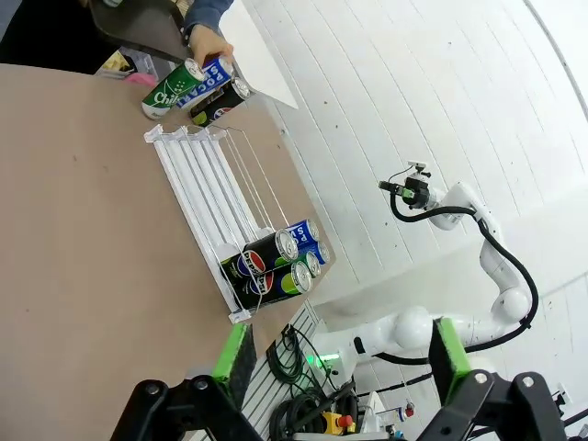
Which is the more faraway one, the spot at x=419, y=73 or the spot at x=477, y=387?
spot at x=419, y=73
Estimate how far from the lens the spot at x=237, y=79 is. [m]
0.67
Measure how far the spot at x=237, y=79 and the spot at x=468, y=287 are from each other. [m]
1.90
what depth is the spot at x=468, y=287 at
[m]
1.92
From the camera, how far is the spot at x=551, y=247? [m]
1.68
